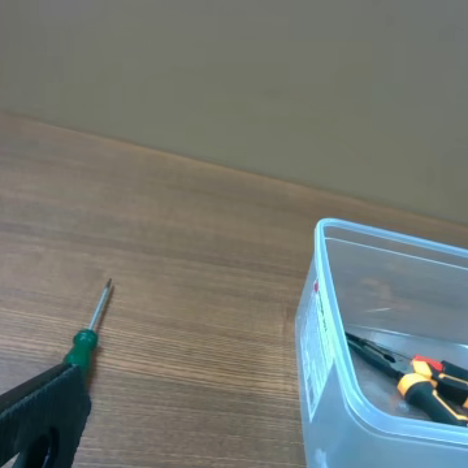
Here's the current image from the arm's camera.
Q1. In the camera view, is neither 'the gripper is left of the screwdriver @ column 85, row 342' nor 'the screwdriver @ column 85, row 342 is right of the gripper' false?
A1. no

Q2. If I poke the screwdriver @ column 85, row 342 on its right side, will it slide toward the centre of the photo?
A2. no

